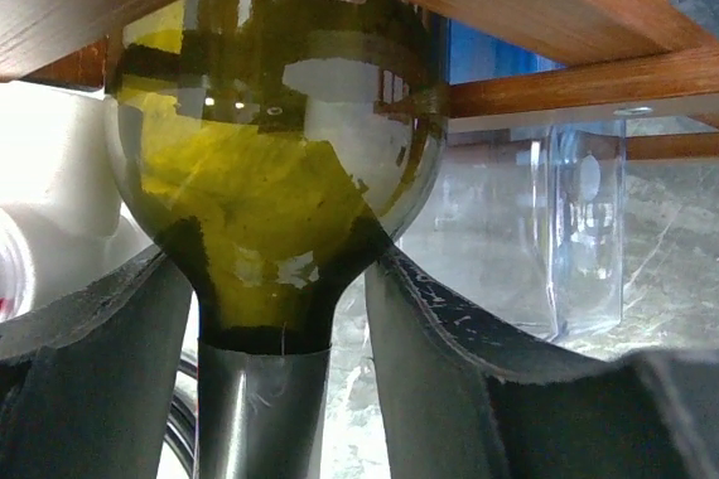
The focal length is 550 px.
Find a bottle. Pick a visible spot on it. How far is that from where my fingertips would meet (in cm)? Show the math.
Where the fingertips would meet: at (279, 243), depth ~ 14.9 cm
Bottle: at (278, 82), depth ~ 9.8 cm
Forward = object depth - fingertip depth = 9.8 - 14.9 = -5.1 cm
Right of the fingertips ~ 0.2 cm
Down from the fingertips ~ -3.5 cm
Distance = sqrt(forward**2 + right**2 + down**2) = sqrt((-5.1)**2 + 0.2**2 + (-3.5)**2) = 6.2 cm
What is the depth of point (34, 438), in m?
0.061
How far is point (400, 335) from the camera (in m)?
0.096
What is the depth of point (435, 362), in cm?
7.3
